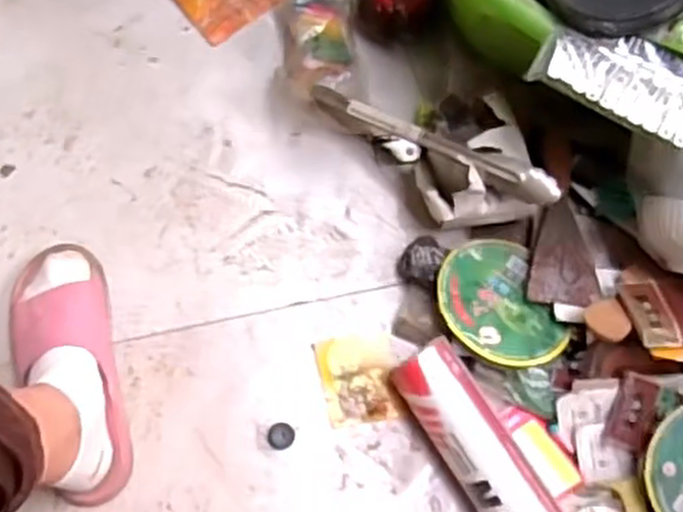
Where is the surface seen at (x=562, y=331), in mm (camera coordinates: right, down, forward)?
(210, 71, 795)

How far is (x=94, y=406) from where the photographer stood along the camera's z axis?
2.349 feet

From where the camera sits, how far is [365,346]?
81.7 centimetres

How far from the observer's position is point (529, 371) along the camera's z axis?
0.812 m

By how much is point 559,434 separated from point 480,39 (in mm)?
415

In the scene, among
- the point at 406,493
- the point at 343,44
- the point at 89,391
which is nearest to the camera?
the point at 89,391

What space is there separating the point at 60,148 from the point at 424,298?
42.7 cm

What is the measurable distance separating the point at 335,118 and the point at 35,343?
396mm

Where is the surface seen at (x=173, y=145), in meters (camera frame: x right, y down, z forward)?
(-0.189, -0.124, 0.862)

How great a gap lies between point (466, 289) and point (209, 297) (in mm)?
261

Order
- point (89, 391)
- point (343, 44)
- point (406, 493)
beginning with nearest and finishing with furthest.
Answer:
1. point (89, 391)
2. point (406, 493)
3. point (343, 44)

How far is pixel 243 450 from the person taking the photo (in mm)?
777

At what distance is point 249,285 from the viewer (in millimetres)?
825

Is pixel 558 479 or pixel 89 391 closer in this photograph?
pixel 89 391

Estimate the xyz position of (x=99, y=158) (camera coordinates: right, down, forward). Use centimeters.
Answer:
(-26.9, -10.8, 84.7)

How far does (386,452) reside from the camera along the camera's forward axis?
793 millimetres

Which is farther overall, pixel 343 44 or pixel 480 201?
pixel 343 44

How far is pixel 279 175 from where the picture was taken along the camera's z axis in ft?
2.830

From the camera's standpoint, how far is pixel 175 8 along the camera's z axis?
0.898 meters

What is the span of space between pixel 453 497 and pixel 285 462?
0.165 meters

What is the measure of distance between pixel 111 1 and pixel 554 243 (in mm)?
564

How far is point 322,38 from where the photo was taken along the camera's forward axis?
870 millimetres

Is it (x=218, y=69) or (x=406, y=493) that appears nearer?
(x=406, y=493)
